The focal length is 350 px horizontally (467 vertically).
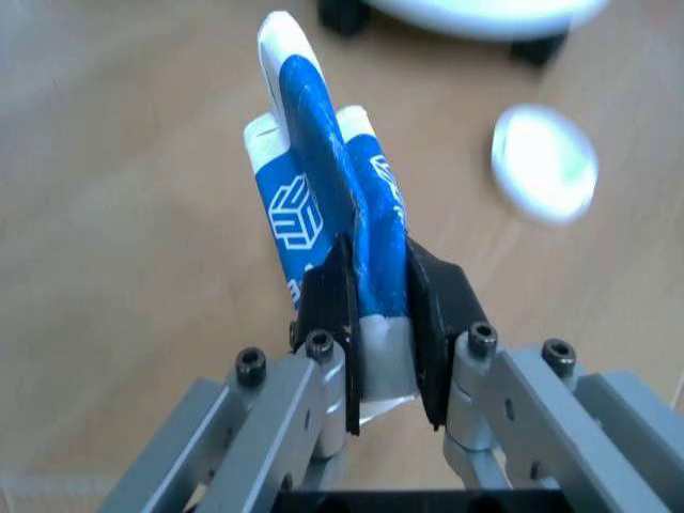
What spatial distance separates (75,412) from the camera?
0.246 m

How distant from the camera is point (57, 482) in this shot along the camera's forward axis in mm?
228

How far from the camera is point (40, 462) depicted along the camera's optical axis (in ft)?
0.762

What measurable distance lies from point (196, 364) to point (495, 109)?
0.380 metres

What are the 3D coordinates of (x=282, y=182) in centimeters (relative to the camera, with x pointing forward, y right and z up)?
(15.1, -2.4, 2.5)

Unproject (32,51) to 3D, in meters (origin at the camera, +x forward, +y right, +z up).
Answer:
(0.419, -0.377, 0.190)

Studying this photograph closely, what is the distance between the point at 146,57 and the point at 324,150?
0.404 metres

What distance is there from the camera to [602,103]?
415 mm

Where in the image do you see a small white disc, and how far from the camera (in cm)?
[543,160], 34.8 cm

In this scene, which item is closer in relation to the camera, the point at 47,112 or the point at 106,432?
the point at 106,432

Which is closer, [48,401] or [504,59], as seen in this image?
[48,401]

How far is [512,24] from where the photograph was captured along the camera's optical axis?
333 millimetres

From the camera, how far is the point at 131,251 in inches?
12.00

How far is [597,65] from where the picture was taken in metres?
0.446

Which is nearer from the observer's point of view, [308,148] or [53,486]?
[308,148]

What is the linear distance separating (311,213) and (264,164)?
3.0 cm

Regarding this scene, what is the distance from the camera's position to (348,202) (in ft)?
0.410

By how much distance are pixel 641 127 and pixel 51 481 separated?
0.622 meters
